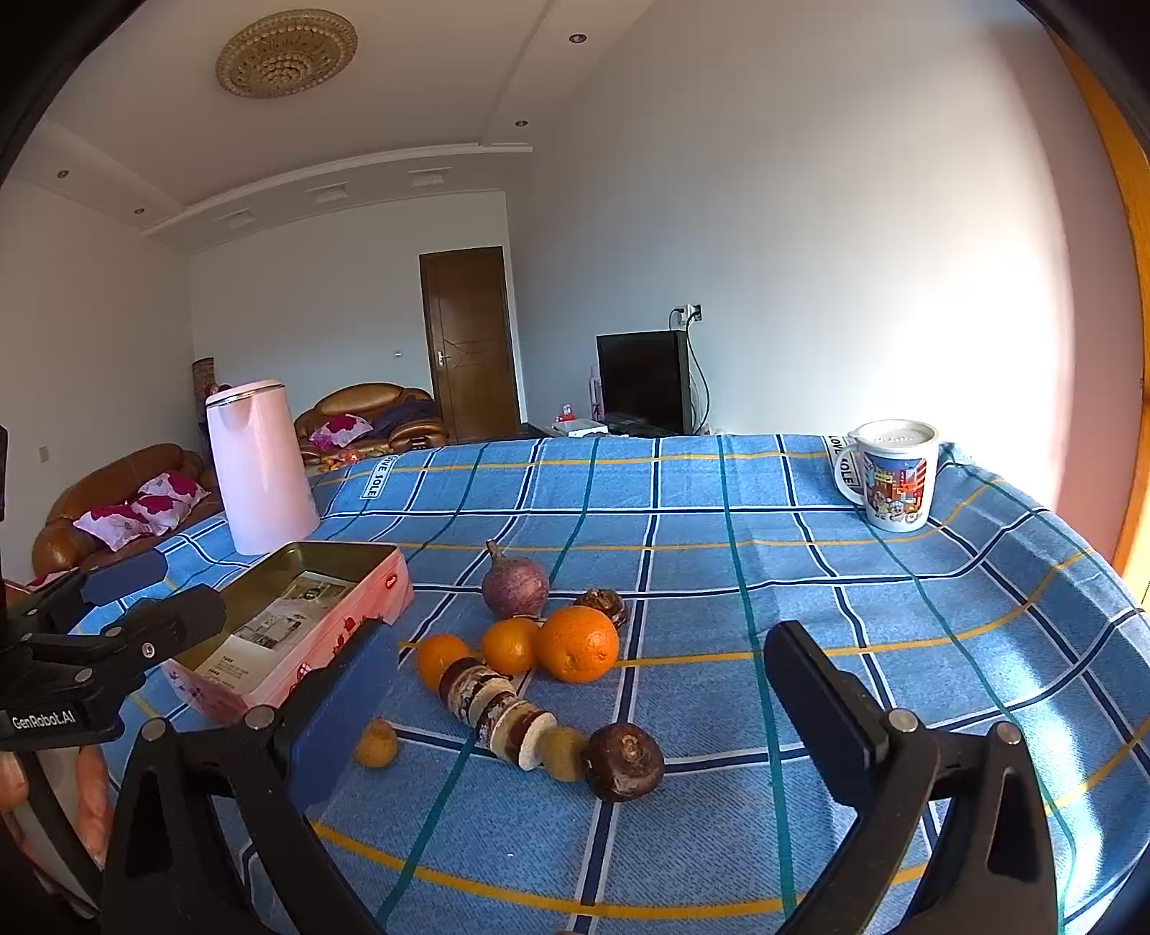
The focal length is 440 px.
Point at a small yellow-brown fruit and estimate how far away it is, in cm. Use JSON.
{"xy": [375, 743], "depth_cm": 18.3}
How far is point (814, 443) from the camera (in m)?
0.491
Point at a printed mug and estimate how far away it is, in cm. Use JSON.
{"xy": [895, 475], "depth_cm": 34.5}
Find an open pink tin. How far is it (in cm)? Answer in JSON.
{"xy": [286, 626], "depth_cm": 31.0}
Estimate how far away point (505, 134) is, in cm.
267.1
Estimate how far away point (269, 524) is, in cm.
46.4
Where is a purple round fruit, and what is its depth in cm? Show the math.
Location: (515, 587)
Edges: (482, 578), (549, 586)
Size in pixels = sqrt((549 - 482)**2 + (586 - 578)**2) = 67 px
True size ~ 4.9 cm
Depth = focal length * true size / size in pixels = 440 * 4.9 / 67 = 32.2 cm
